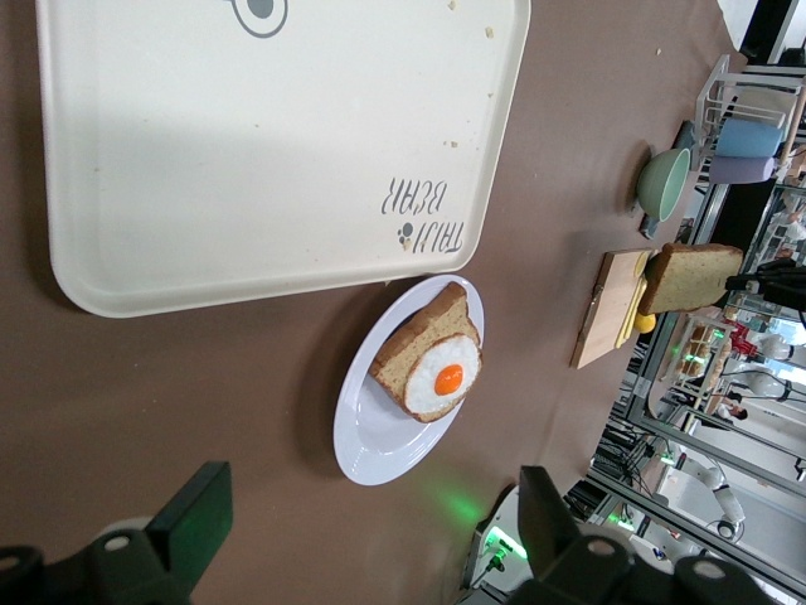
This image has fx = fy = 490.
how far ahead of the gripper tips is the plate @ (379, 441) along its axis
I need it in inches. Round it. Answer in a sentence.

The plate @ (379, 441) is 12 inches ahead.

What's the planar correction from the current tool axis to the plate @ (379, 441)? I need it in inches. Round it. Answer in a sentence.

Go 1 inch left and 4 inches down.

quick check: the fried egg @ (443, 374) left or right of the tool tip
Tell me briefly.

Hmm, right.

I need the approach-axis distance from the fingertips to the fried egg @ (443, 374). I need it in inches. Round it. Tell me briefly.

12 inches from the fingertips.

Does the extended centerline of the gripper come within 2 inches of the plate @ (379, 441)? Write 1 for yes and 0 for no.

0

